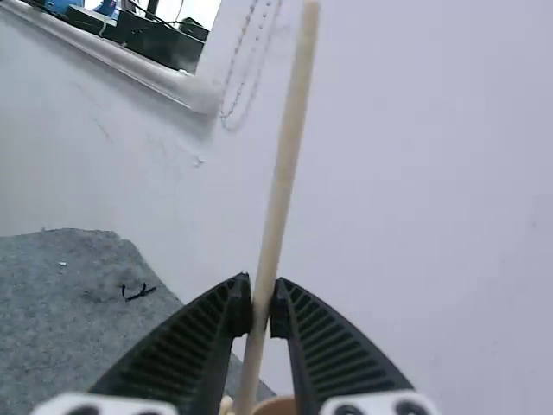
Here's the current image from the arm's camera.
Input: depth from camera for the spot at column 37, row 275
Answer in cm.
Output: It's about 47.7 cm away.
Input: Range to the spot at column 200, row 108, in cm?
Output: Its depth is about 52.3 cm.
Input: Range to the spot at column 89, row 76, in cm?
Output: About 68.6 cm from the camera.
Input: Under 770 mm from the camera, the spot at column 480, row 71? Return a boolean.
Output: True
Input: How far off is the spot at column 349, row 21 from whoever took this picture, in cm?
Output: Close to 41.1 cm.
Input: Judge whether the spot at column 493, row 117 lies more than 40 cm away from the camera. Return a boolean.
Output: False
